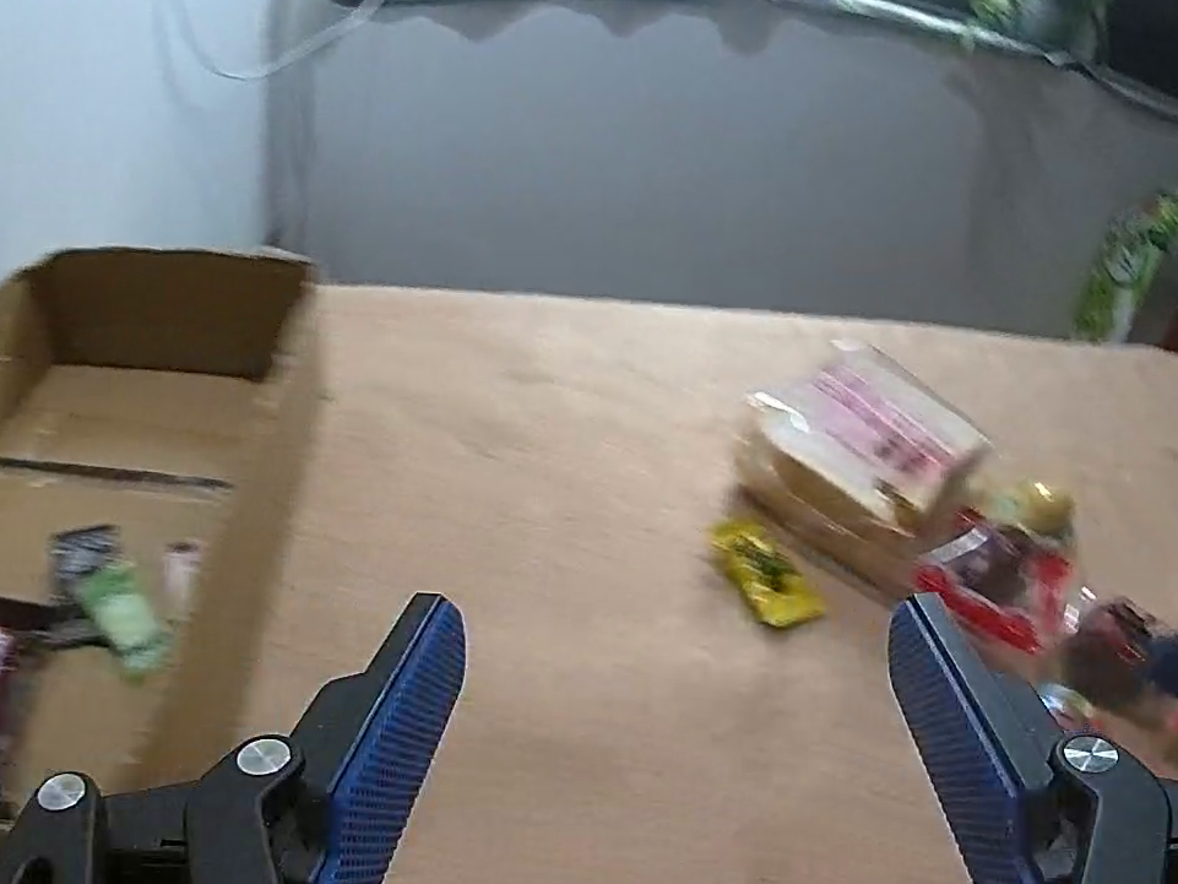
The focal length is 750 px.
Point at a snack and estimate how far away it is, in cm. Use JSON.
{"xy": [749, 557], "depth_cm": 28.1}
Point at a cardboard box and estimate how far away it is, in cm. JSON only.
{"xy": [150, 391], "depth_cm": 29.4}
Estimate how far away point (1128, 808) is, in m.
0.061
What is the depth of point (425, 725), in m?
0.096
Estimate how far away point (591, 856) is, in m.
0.180
